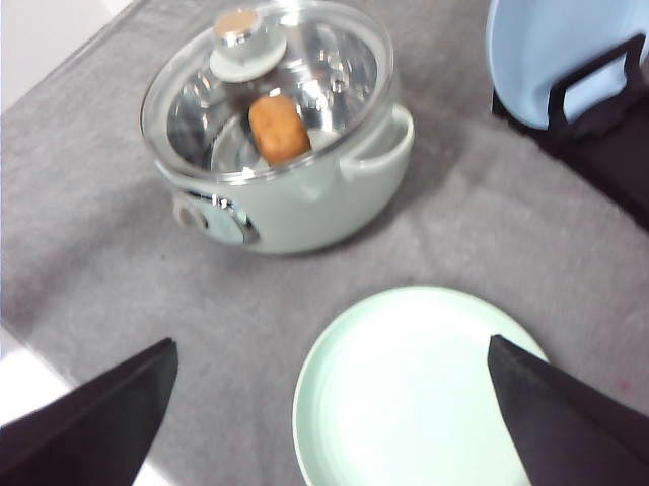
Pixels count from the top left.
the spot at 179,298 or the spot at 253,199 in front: the spot at 253,199
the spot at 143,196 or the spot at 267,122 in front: the spot at 267,122
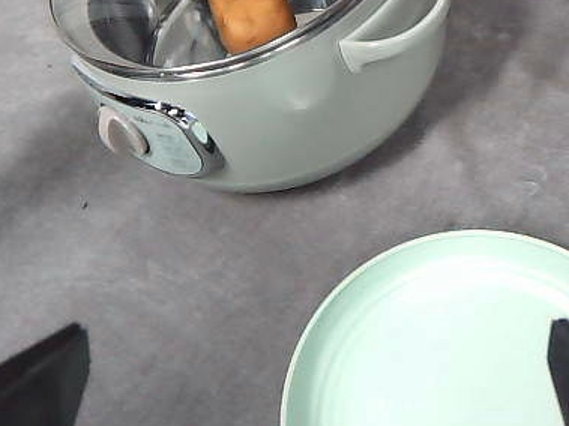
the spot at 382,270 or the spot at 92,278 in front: the spot at 382,270
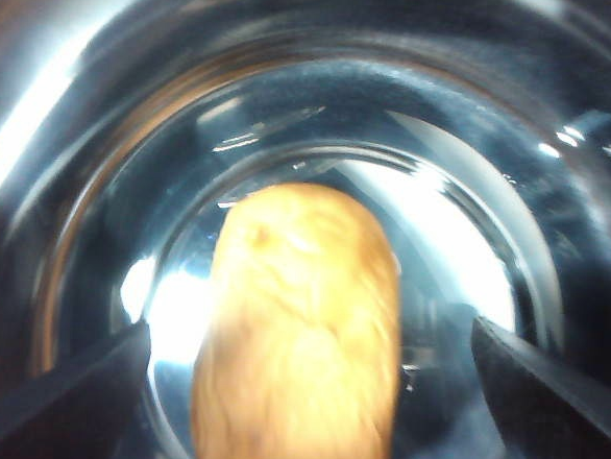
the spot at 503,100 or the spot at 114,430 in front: the spot at 114,430
